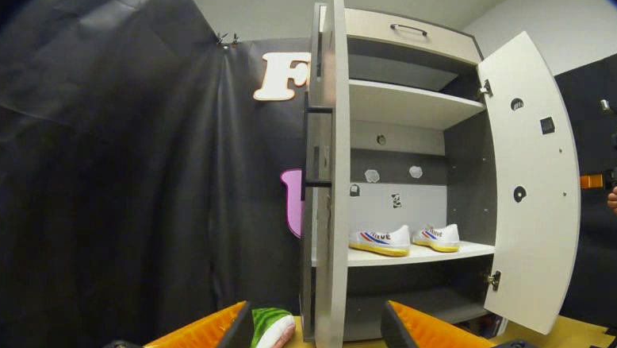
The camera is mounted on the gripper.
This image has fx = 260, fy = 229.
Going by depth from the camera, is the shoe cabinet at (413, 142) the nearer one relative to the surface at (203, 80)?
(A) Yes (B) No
(A) Yes

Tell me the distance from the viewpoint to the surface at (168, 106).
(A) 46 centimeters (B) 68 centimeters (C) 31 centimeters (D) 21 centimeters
(B) 68 centimeters

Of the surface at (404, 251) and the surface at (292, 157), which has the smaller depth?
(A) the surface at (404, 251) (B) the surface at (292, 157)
(A) the surface at (404, 251)

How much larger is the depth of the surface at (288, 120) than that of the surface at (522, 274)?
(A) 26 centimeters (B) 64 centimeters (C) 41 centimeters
(B) 64 centimeters

